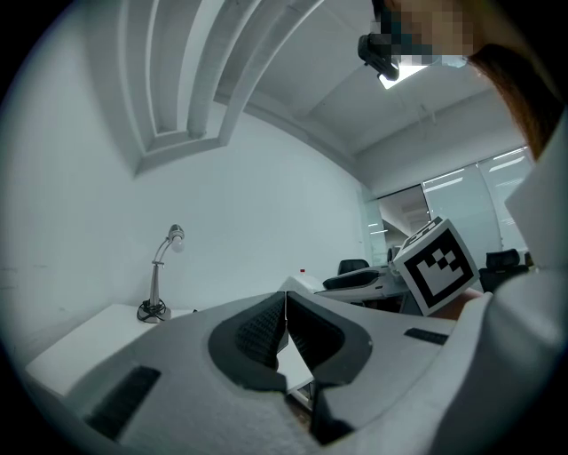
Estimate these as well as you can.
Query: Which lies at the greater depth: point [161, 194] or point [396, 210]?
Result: point [396, 210]
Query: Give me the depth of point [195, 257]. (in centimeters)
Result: 66 centimeters
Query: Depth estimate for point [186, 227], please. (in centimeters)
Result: 66 centimeters
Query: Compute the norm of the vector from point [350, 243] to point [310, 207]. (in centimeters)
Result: 74 centimeters
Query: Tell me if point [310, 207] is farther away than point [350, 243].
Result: nope
